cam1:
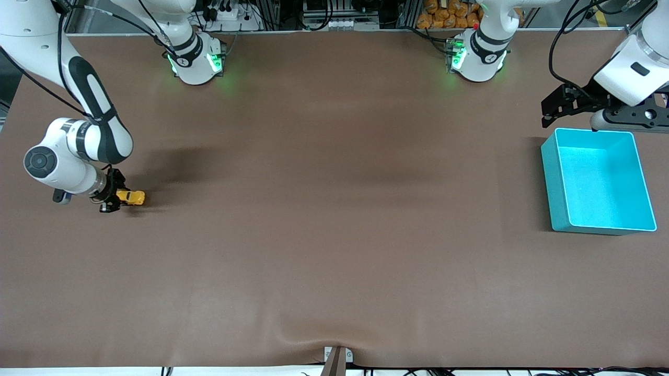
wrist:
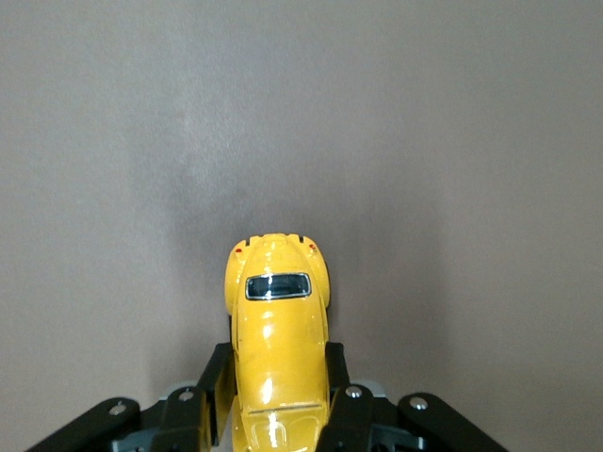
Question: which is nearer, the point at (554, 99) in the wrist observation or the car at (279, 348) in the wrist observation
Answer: Looks like the car at (279, 348) in the wrist observation.

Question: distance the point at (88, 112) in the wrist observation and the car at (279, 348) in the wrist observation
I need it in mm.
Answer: Around 141 millimeters.

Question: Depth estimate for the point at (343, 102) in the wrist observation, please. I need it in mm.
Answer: Approximately 183 millimeters.

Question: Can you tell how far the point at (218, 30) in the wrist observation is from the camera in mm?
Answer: 177 millimeters, roughly.

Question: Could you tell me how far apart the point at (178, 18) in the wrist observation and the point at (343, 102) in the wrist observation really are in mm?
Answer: About 90 millimeters apart.

